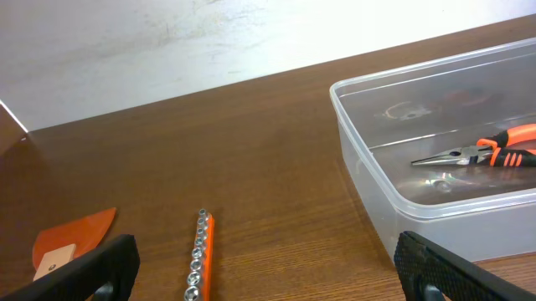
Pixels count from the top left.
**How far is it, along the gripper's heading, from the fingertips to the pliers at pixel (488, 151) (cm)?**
19.2 centimeters

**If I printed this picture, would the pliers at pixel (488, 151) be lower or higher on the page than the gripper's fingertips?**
Higher

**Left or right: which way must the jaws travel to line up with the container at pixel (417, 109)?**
Right

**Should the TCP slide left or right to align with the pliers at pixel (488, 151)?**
Right

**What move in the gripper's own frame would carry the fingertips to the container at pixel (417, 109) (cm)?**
Right: 17.5 centimeters; down: 2.4 centimeters; forward: 23.7 centimeters

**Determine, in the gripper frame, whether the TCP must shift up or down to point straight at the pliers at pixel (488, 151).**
Down

